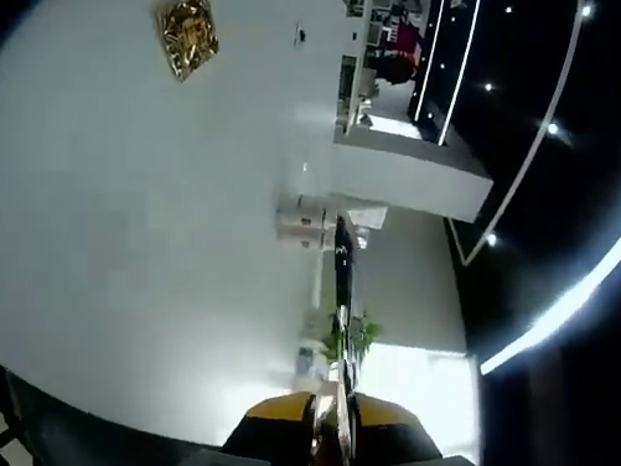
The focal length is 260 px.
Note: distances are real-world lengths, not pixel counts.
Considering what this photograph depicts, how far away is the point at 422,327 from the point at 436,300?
1.510 feet

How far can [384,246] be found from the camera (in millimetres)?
3416

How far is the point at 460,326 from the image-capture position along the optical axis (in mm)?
2691

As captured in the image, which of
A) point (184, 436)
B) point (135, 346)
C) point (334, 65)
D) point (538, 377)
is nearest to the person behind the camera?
point (135, 346)

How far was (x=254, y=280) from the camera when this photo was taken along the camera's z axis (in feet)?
1.25

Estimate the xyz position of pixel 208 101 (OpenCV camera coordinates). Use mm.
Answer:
(-85, -112, 187)

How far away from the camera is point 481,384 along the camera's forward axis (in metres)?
2.14

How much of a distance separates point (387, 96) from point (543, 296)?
16.961ft

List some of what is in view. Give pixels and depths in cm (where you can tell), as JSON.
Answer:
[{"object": "white table", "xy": [115, 226], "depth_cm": 11.9}, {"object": "thin sachet", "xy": [340, 314]}]

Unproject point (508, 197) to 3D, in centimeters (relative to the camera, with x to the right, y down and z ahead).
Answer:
(217.2, -49.8, 230.1)

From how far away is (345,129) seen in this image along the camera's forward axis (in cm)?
250.4

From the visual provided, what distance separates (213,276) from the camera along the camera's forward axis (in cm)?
25.1

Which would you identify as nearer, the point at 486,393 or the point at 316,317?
the point at 316,317

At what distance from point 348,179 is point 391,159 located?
546mm

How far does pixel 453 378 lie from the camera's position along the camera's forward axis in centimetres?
226.4

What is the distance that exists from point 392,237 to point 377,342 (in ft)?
5.05

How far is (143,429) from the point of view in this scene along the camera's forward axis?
122mm

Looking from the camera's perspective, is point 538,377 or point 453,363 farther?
point 453,363
